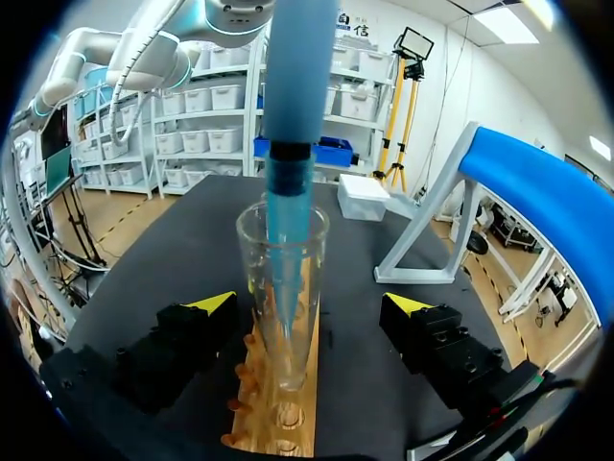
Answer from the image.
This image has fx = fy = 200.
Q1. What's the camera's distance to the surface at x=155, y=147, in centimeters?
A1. Roughly 163.0 centimeters.

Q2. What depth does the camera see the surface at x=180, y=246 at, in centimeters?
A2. Roughly 31.9 centimeters.

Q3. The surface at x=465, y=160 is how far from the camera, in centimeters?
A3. Roughly 18.4 centimeters.

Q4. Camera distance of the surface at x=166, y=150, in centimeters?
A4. Roughly 165.0 centimeters.

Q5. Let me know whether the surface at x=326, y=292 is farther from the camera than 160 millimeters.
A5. Yes.

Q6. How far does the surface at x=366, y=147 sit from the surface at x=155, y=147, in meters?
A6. Roughly 2.386 meters.

